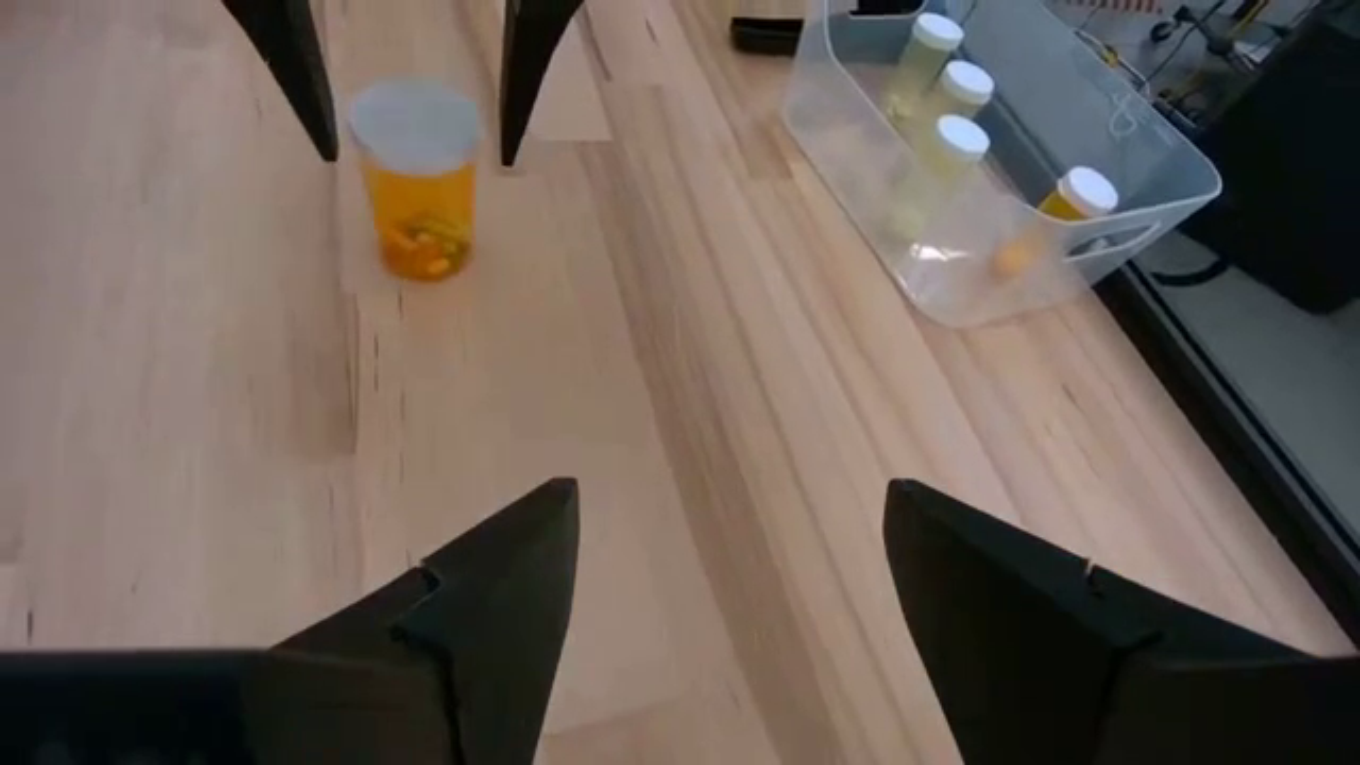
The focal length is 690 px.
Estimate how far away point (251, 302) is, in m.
0.263
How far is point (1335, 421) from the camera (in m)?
1.650
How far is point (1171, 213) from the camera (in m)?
0.308
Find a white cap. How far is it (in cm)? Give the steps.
Position in the image: (413, 120)
Edge pixels: (351, 127), (479, 127)
Apparent size = 479 - 351 = 128 px
Real size ~ 4.3 cm
Depth = focal length * real size / apparent size = 690 * 4.3 / 128 = 23.2 cm
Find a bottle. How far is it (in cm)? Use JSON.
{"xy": [938, 35], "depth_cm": 37.1}
